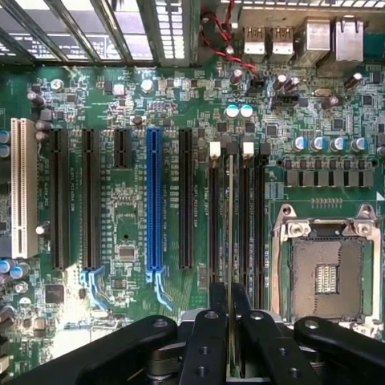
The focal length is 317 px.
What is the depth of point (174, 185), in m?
0.210
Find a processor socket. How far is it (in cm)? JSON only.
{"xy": [328, 273], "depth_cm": 21.4}
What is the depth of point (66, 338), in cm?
20.7
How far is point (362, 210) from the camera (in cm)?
21.5
